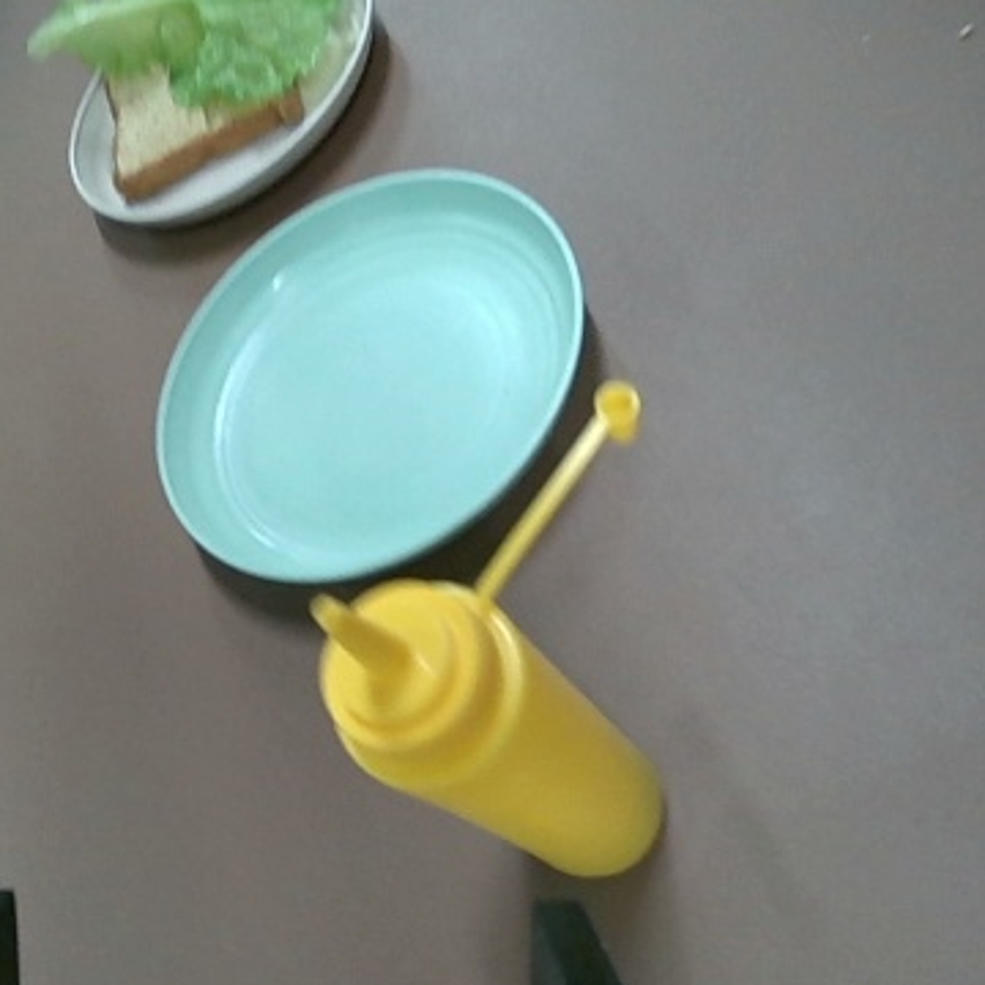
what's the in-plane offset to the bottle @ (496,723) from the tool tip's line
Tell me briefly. Slide 4.3 cm right and 1.4 cm up.
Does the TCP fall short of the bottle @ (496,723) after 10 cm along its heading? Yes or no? no
